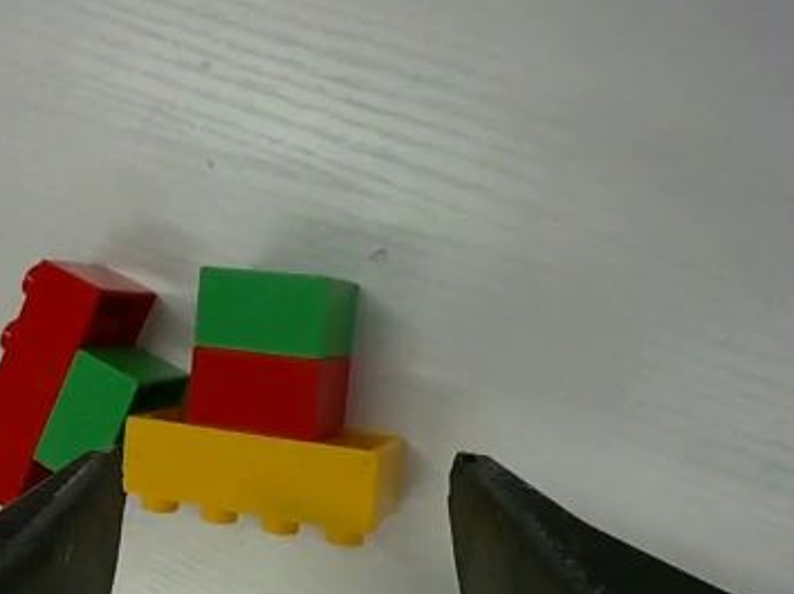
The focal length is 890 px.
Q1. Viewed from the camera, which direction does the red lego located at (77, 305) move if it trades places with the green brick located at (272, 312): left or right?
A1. right

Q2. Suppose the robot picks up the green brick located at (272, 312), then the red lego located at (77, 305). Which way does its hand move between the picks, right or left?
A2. left

